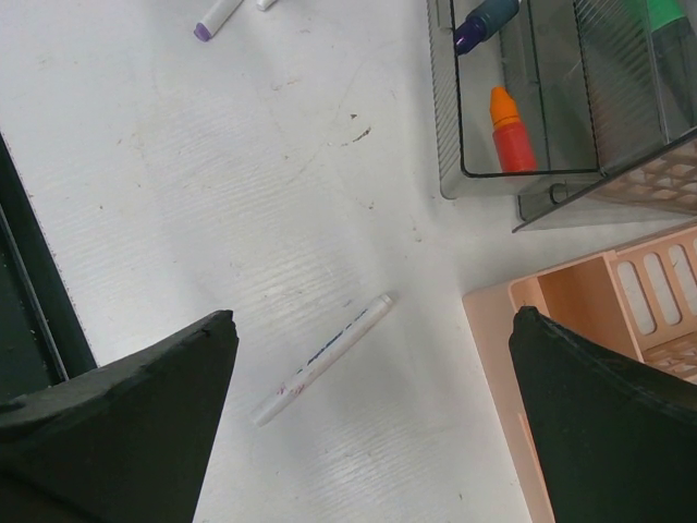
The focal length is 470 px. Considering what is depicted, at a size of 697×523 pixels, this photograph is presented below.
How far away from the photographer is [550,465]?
11.4 cm

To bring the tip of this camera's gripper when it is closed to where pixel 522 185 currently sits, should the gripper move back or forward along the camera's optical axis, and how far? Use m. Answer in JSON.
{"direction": "forward", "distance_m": 0.113}

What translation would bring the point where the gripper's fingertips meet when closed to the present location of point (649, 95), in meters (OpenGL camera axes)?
(0.128, 0.095, -0.055)

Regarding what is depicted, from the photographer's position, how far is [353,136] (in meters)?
0.357

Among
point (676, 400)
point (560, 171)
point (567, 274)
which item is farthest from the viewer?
point (567, 274)

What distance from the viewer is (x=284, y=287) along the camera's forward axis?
336 mm

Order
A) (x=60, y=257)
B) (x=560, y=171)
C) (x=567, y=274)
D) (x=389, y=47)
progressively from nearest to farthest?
(x=560, y=171) → (x=567, y=274) → (x=60, y=257) → (x=389, y=47)

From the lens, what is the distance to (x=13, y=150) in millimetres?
339

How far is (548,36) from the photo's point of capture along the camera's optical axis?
0.305m

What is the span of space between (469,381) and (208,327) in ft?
0.818

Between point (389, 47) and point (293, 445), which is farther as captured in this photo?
point (389, 47)

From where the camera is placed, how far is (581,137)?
285mm

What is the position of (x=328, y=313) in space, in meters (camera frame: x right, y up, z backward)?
(-0.014, -0.037, -0.335)

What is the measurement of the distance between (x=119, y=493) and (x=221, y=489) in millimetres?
256

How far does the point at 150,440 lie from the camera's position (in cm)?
9.6

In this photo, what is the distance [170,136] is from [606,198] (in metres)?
0.298

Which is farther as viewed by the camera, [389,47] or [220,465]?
[389,47]

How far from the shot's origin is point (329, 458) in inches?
12.56

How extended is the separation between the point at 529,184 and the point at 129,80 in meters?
0.292

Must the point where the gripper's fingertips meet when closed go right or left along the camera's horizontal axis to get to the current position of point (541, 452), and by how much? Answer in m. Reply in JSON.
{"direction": "right", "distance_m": 0.043}

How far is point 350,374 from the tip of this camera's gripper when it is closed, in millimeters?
189

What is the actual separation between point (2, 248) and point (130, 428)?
313 mm

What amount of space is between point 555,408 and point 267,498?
0.846 ft

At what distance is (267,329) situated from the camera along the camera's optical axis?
0.330 m

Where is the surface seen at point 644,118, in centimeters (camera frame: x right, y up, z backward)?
(13.8, 6.7, -21.0)

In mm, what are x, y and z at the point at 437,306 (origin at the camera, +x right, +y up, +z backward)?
(65, -33, -340)

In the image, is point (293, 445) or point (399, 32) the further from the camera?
point (399, 32)
